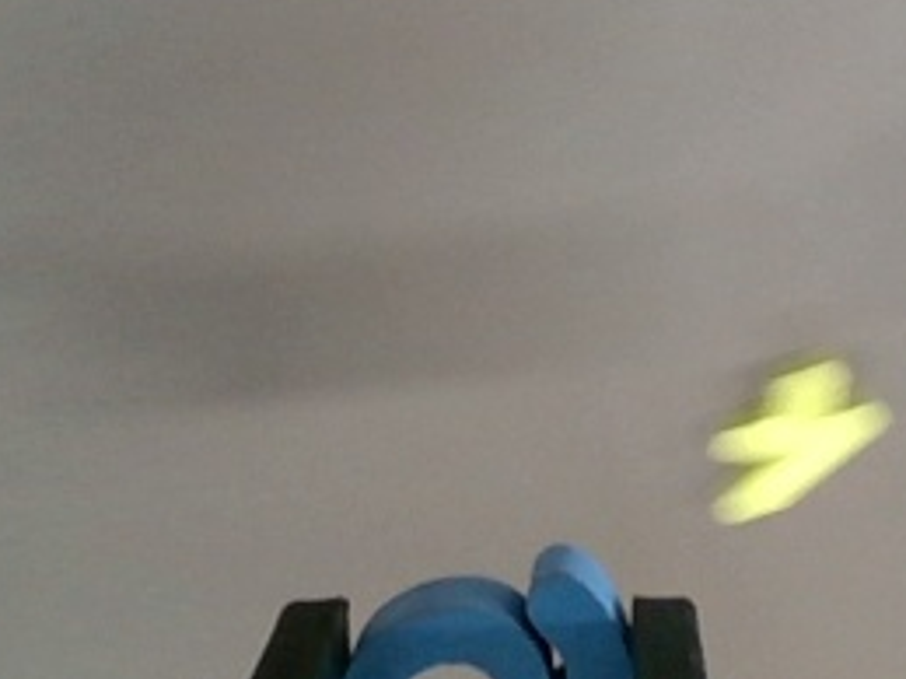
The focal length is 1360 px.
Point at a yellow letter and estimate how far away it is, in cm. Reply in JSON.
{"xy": [792, 439], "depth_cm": 28.2}
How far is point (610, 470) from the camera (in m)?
0.293
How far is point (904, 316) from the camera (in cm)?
28.2
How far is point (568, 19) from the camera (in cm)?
25.8
